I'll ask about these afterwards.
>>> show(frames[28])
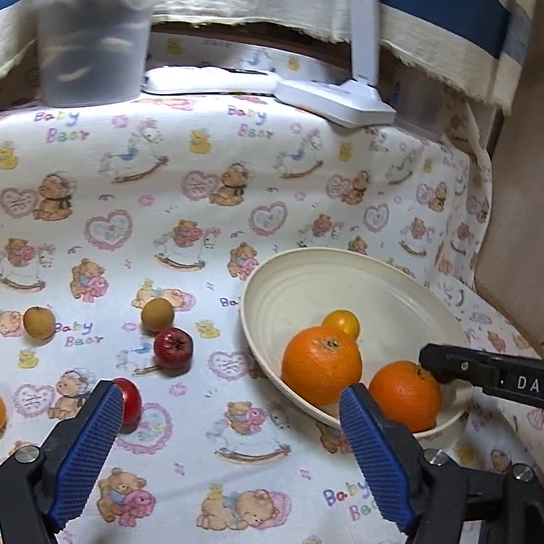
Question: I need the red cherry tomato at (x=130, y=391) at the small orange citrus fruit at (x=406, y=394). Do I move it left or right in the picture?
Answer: right

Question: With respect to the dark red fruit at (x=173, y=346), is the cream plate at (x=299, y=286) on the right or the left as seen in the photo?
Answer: right

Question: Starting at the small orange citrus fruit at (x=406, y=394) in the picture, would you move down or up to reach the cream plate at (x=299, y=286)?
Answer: up

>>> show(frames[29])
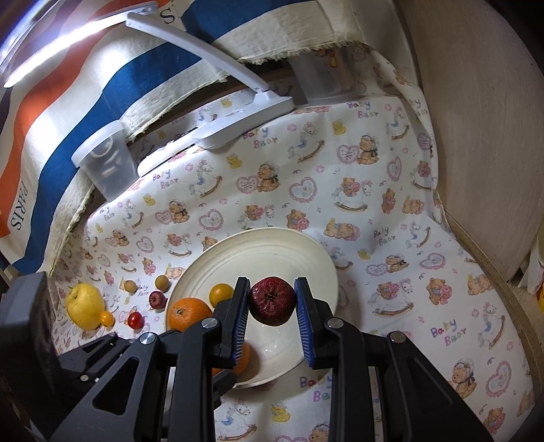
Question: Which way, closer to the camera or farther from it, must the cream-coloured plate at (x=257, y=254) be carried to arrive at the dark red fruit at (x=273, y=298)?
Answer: closer

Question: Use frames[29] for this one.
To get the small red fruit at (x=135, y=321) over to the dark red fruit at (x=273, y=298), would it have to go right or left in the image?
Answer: right

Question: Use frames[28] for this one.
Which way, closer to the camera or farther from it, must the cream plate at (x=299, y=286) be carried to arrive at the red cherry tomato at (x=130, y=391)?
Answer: closer

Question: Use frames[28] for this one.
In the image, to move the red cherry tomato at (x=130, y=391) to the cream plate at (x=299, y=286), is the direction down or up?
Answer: up

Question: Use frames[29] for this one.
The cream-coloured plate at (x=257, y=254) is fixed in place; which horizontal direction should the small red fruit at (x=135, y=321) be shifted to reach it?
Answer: right

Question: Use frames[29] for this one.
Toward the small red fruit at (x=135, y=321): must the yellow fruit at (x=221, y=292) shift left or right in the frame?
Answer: left

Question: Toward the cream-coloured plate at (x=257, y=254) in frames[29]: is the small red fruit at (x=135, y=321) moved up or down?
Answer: up

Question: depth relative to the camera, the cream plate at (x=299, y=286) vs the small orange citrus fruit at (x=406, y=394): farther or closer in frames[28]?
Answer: farther

